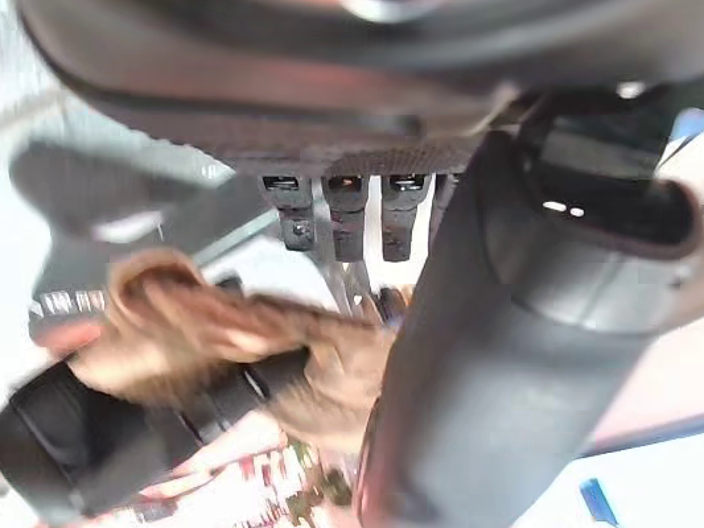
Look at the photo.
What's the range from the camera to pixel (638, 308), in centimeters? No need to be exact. 5cm
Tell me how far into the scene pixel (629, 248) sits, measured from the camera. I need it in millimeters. 45mm
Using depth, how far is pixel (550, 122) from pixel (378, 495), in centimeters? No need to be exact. 7cm
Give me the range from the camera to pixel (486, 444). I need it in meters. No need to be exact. 0.06m
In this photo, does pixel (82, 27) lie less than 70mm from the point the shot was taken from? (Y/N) Y
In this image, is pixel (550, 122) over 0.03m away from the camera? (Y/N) Y
